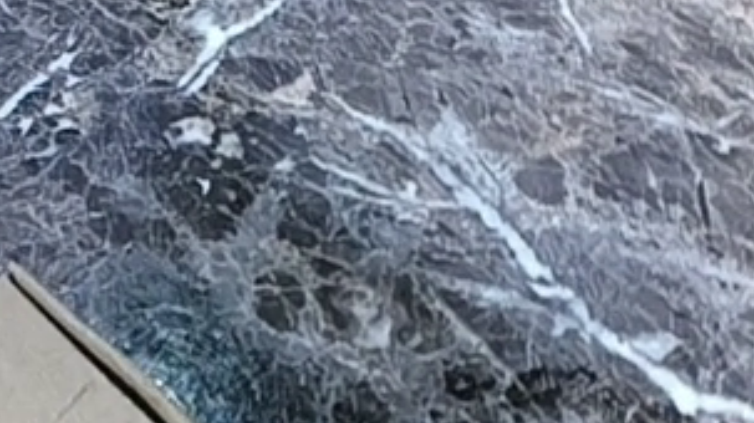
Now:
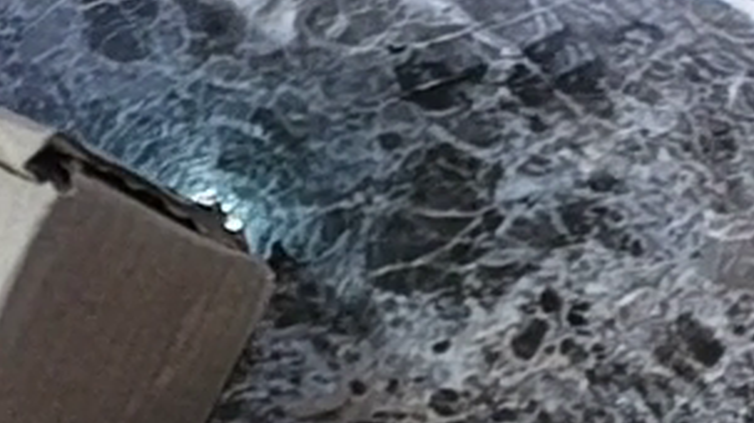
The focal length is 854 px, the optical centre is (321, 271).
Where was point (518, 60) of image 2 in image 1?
[514, 381]
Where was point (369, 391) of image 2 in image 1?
out of view
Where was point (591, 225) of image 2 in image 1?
out of view
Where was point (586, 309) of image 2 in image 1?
out of view
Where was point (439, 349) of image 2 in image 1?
out of view
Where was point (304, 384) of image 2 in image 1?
out of view
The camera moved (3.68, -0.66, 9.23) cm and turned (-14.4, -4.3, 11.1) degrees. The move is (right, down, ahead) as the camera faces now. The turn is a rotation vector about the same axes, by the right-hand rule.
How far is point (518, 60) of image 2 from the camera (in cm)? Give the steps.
Same point in image 1: (514, 381)
Lens distortion: too large to triangulate
Depth ~ 11.9 cm
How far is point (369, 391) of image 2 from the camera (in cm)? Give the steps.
Same point in image 1: out of view, so can't triangulate
Depth ~ 11.5 cm
